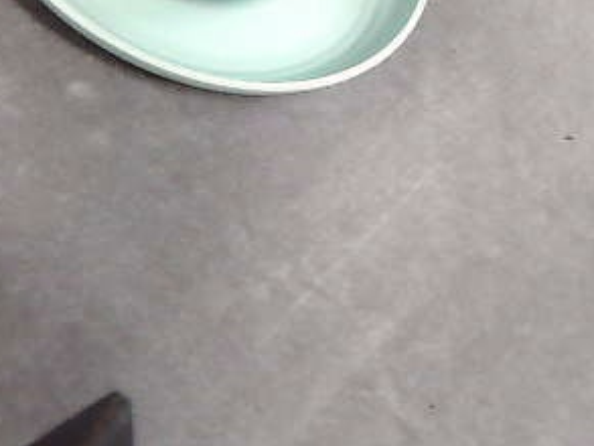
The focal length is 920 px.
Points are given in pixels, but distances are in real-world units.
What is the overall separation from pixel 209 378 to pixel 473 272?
12.7 centimetres

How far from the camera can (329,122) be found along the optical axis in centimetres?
39.6

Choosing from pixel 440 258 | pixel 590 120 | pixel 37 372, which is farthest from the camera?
pixel 590 120

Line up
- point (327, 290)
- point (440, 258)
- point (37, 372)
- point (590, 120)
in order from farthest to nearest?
point (590, 120) → point (440, 258) → point (327, 290) → point (37, 372)

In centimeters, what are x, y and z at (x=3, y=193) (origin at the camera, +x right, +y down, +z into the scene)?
(-10.0, -1.0, 33.0)

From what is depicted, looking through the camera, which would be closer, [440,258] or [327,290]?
[327,290]

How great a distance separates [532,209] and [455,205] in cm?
4.2

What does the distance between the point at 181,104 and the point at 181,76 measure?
0.022 meters

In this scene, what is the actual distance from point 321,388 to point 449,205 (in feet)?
0.348

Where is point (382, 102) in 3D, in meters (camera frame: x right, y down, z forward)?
(0.038, -0.054, 0.411)

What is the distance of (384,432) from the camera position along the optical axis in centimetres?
34.7

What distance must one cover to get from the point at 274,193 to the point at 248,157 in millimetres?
18

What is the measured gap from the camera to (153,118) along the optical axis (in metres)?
0.364

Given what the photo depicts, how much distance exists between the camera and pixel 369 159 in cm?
39.6

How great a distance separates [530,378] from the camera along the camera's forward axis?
38.0cm

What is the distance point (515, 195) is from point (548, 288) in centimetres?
4.6

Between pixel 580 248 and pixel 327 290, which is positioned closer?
pixel 327 290

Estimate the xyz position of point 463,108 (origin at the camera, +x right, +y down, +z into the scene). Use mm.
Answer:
(78, -54, 428)

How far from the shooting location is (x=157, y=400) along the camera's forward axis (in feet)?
1.054

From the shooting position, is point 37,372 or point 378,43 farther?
point 378,43

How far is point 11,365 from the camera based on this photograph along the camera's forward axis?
0.308m

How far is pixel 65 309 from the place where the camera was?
0.322m

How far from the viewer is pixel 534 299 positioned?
1.304 feet
